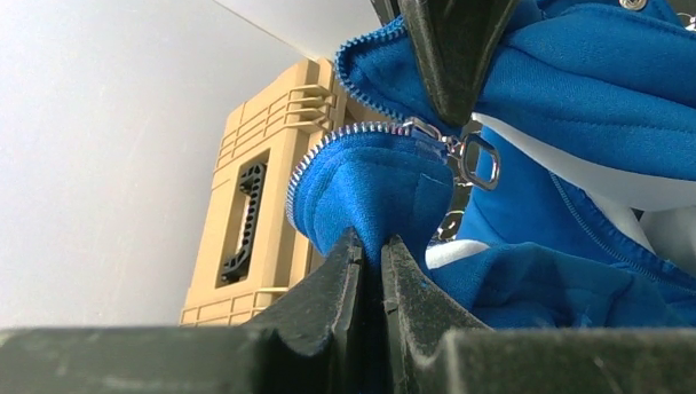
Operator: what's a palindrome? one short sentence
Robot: A palindrome is a word or phrase that reads the same forwards and backwards.
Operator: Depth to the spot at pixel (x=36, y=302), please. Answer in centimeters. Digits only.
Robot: 65.6
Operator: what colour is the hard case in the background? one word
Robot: Tan
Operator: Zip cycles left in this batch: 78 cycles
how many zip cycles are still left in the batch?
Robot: 78 cycles left
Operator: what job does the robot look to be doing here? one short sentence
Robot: It seems to be working on the zipper of a blue garment.
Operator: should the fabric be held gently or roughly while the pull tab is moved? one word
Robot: Gently
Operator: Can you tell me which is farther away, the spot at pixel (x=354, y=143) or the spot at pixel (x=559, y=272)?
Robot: spot at pixel (x=559, y=272)
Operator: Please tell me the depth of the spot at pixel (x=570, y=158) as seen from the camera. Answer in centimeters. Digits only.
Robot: 19.0
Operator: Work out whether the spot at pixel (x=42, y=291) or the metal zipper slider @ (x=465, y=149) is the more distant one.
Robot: spot at pixel (x=42, y=291)
